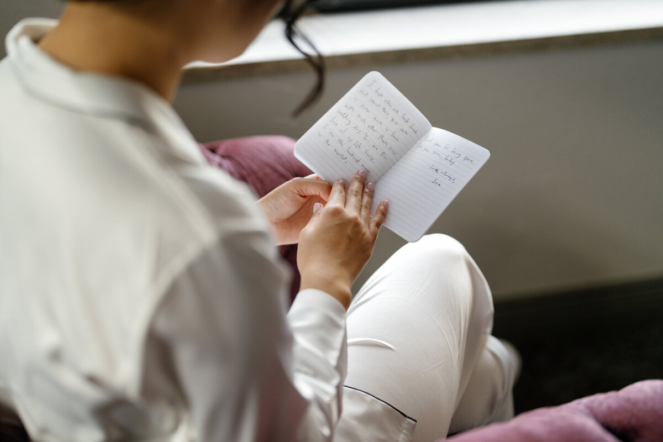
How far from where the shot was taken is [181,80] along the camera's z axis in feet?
3.50

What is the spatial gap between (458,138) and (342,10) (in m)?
0.72

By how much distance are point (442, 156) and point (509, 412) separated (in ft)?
1.61

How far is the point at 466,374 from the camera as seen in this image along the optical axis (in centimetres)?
76

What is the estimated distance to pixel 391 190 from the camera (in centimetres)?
65

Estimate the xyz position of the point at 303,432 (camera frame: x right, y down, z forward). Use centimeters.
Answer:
(-2, 17, 41)

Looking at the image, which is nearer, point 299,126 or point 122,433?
point 122,433

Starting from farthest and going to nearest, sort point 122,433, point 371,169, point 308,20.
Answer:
point 308,20 > point 371,169 > point 122,433

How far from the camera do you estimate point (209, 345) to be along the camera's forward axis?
0.30 metres

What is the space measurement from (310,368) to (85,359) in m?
0.20

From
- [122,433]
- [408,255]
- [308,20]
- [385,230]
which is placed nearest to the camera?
[122,433]

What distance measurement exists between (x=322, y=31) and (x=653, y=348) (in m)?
1.10

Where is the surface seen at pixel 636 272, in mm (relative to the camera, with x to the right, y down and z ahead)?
(793, 135, 1292)

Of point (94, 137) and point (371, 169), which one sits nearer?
point (94, 137)

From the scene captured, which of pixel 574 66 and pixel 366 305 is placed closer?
pixel 366 305

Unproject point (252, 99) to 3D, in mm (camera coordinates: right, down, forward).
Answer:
(-178, -273, 1116)

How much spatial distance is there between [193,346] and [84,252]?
0.09m

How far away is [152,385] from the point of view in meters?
0.32

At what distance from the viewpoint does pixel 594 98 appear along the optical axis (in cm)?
113

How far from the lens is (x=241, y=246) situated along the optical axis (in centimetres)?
31

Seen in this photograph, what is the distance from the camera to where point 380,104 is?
2.29 ft

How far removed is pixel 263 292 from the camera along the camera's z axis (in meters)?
0.32

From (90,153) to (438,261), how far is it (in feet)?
1.84
